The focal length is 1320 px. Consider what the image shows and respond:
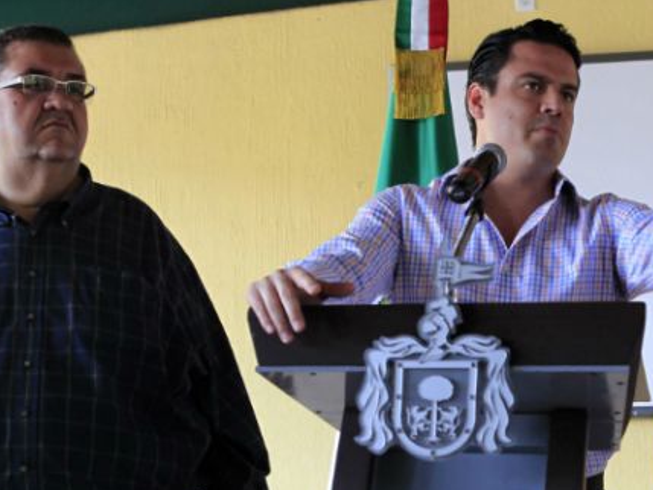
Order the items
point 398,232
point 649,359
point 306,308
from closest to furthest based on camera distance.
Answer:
point 306,308, point 398,232, point 649,359

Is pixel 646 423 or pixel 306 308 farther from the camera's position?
pixel 646 423

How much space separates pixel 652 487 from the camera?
445 cm

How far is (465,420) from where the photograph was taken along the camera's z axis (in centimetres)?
158

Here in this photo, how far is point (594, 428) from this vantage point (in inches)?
68.5

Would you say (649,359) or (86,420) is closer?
(86,420)

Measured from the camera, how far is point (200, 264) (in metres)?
5.19

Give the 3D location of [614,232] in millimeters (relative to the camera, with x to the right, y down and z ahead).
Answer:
(473, -22, 2152)

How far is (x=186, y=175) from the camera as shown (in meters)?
5.25

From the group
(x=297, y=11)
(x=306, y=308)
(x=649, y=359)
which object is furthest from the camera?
(x=297, y=11)

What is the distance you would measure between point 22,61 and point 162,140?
281 centimetres

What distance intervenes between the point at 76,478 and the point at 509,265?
79cm

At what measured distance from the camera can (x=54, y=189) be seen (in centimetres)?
244

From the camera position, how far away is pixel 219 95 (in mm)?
5255

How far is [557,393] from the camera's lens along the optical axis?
1.61m

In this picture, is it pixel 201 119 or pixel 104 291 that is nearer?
pixel 104 291

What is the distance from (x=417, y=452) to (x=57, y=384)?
0.88 meters

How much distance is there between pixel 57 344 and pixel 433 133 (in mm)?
1905

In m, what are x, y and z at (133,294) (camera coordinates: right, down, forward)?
(-0.34, 0.09, 2.38)

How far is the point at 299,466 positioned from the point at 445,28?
5.94 ft

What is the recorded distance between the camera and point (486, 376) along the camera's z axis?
1.58 m

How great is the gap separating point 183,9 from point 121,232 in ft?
10.1

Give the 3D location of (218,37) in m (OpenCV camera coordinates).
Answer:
(-0.42, -0.82, 5.30)
